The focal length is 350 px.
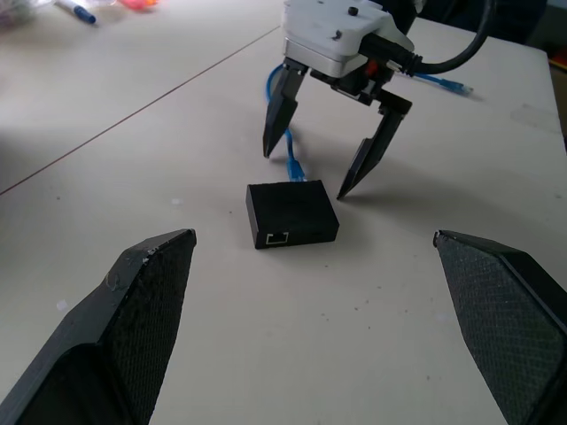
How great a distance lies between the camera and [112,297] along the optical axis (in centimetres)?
6.3

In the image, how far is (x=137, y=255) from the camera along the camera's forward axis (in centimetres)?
7.4

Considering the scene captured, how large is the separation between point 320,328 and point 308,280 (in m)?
0.031

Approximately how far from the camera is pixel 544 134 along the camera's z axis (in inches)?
16.00

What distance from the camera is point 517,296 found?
66mm

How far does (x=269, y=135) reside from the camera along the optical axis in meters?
0.282

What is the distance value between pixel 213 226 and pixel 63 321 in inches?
7.18

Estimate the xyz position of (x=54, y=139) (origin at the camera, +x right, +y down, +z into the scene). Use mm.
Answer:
(-194, -63, 294)

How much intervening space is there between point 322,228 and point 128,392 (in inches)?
7.24

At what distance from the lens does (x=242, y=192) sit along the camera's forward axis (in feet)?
0.879

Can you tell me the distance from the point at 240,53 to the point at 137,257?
42.7 centimetres

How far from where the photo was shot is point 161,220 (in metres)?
0.243

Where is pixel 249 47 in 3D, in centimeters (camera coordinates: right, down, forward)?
(-4.5, -21.8, 45.8)

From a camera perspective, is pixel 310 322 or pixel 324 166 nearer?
pixel 310 322

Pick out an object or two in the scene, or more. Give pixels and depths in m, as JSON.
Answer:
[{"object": "empty port", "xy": [277, 237], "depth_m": 0.231}]

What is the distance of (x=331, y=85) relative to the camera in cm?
23.8

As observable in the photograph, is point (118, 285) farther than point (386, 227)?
No

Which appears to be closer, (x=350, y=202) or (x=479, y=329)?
(x=479, y=329)
